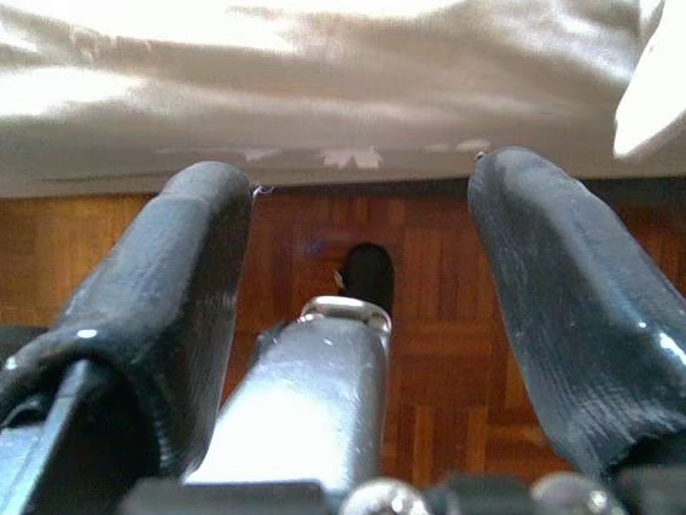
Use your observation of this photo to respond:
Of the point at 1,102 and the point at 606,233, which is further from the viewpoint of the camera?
the point at 1,102

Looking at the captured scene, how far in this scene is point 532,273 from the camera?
7.1 cm

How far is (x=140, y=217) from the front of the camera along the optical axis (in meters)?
0.069

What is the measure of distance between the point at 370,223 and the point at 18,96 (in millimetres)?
503

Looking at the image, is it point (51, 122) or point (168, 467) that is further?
point (51, 122)

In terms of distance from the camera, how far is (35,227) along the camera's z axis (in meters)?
0.740

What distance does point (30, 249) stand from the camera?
0.746 m

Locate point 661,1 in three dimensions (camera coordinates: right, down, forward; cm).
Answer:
(13.3, -10.7, 19.1)

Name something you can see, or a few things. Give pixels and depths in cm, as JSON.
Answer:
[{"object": "parquet floor", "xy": [425, 360], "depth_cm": 72.8}]

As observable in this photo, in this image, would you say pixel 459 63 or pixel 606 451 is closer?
pixel 606 451

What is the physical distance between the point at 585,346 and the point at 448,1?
18.3 centimetres

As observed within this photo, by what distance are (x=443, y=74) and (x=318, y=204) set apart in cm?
47.4

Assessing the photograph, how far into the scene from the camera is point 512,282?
7.8 cm

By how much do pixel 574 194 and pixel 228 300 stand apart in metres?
0.055

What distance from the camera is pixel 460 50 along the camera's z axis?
0.211 metres

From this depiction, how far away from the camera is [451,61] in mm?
216

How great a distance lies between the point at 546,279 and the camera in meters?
0.067

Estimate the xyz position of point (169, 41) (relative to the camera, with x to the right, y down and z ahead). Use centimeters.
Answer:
(-7.7, -9.5, 21.1)
